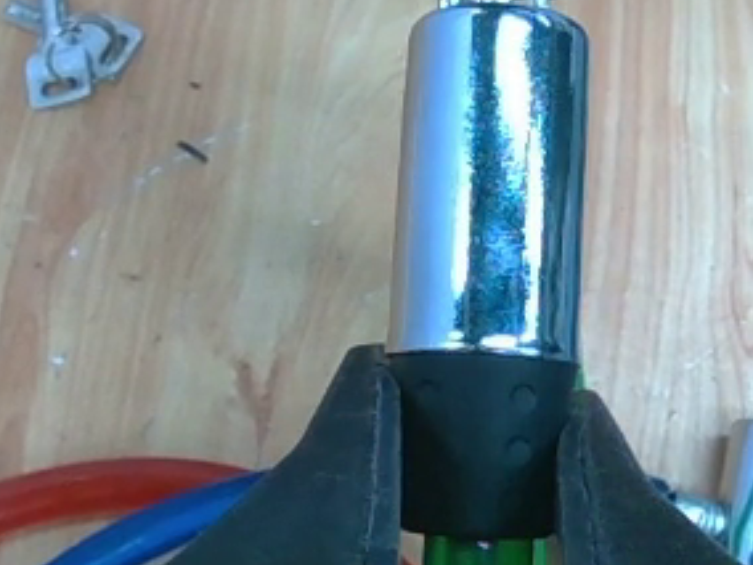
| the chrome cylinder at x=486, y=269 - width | 2 cm |
